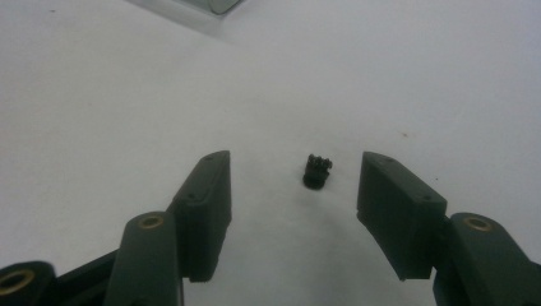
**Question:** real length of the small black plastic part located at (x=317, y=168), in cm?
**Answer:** Approx. 1.5 cm

